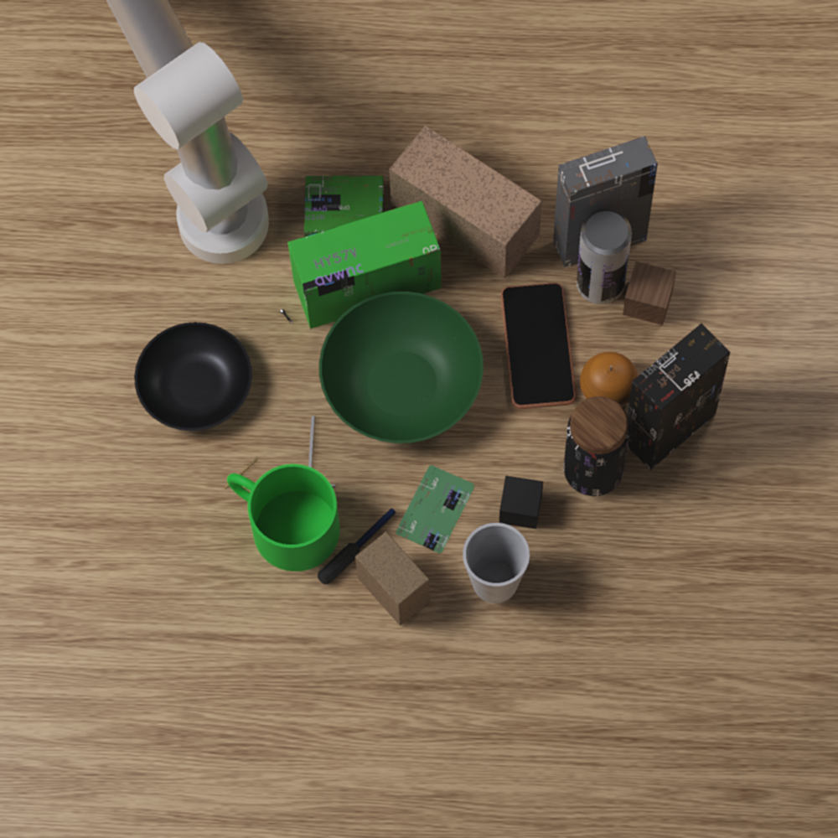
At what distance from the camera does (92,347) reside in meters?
2.875

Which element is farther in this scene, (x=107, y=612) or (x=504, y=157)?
(x=504, y=157)

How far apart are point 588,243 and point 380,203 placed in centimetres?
26.5

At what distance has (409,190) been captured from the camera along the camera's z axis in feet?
9.407

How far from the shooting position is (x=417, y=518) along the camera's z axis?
2795mm

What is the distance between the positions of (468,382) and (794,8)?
1.975 ft

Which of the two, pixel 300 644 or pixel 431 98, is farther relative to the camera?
pixel 431 98

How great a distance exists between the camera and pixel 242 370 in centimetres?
284.2

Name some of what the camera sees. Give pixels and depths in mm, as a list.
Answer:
- can [603,256]: 2767 mm
- box [467,201]: 2837 mm

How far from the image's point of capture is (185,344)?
2862mm

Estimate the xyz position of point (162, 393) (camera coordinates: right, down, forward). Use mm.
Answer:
(-276, -27, 2848)

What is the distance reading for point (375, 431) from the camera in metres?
2.805

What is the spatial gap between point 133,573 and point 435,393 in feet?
1.231

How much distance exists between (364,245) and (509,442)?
0.855 feet

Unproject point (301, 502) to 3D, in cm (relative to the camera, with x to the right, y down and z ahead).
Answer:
(-12.5, 8.8, 280.1)

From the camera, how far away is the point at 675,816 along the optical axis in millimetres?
2674

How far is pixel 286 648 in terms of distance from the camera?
2746 millimetres
